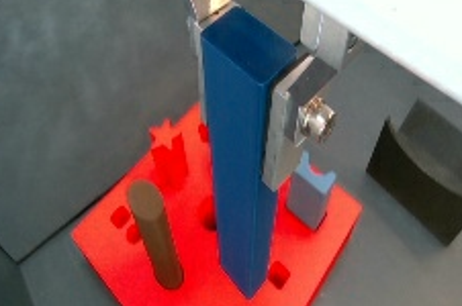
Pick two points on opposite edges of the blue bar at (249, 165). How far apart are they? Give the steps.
True size: about 16.2 cm
Edge pixels: (249, 15), (249, 296)
Size in pixels = 296 - 15 = 281 px
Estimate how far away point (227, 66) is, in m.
0.123
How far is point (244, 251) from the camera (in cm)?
20.6
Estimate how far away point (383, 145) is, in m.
0.395
